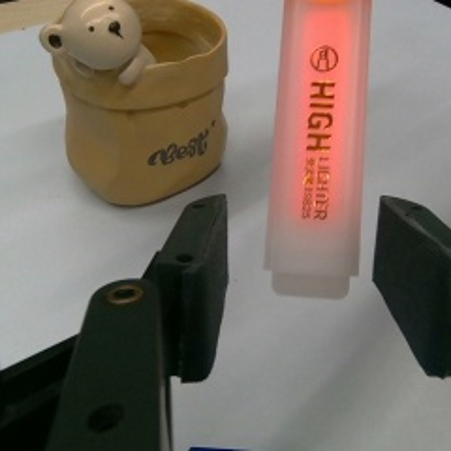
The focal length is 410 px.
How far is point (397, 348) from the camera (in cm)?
18.2
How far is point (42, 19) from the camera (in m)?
0.366
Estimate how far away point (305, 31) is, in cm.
9.5
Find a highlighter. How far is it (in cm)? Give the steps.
Location: (322, 83)
Edges: (275, 145), (363, 150)
Size in the image = sqrt((363 - 275)**2 + (150 - 145)**2) = 88 px
Actual size ~ 2.0 cm
Distance = focal length * actual size / size in the image = 410 * 2.0 / 88 = 9.3 cm
